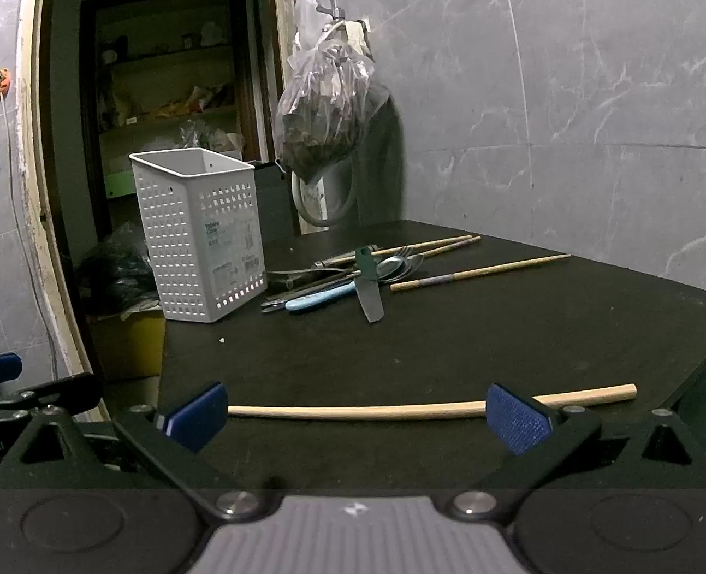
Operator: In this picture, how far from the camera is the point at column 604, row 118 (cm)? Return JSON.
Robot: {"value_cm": 37.3}
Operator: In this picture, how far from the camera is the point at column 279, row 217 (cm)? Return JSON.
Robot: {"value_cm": 140.1}
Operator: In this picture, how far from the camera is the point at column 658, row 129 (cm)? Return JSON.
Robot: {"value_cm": 31.1}
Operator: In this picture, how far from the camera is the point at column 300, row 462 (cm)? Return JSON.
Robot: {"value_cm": 18.0}
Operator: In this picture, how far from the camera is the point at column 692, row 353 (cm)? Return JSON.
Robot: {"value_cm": 20.7}
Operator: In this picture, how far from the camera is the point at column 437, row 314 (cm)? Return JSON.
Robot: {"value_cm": 34.0}
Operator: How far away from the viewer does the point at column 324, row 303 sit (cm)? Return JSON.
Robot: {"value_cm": 39.1}
